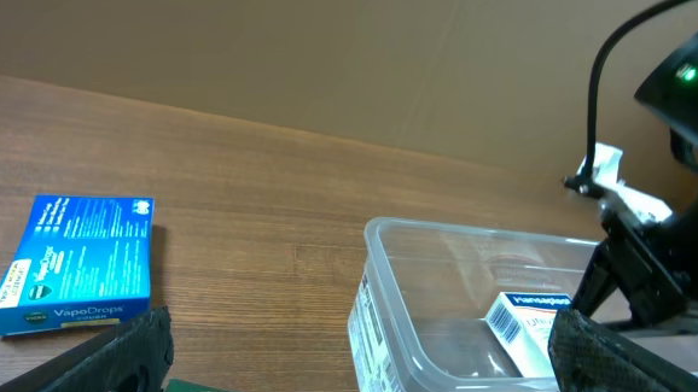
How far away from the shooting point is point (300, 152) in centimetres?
56.1

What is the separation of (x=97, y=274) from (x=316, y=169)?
1.017 feet

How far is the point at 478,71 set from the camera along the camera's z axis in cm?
60.9

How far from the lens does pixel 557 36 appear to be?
592mm

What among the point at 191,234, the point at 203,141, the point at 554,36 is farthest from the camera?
the point at 554,36

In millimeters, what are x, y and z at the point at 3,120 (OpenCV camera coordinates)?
(-380, -84, 439)

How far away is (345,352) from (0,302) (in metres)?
0.218

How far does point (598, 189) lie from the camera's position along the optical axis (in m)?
0.289

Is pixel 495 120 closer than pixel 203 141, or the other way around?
pixel 203 141

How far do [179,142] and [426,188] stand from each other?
1.114ft

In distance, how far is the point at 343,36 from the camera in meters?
0.553

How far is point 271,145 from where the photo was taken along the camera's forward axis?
55.5 cm

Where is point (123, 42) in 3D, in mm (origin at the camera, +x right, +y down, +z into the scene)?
(-298, -203, 521)

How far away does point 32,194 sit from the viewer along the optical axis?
0.353m

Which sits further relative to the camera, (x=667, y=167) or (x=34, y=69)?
(x=667, y=167)

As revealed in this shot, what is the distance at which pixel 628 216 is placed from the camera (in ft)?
0.833

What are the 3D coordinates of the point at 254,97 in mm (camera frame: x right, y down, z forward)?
(-141, -148, 588)

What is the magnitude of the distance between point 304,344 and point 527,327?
17.6cm

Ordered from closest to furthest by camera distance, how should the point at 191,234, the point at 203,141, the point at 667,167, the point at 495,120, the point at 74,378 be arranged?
the point at 74,378 → the point at 191,234 → the point at 203,141 → the point at 495,120 → the point at 667,167

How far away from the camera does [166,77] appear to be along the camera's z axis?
1.818 ft

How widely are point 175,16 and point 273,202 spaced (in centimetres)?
28.8

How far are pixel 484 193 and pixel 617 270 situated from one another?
36.2cm

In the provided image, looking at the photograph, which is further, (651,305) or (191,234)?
(191,234)
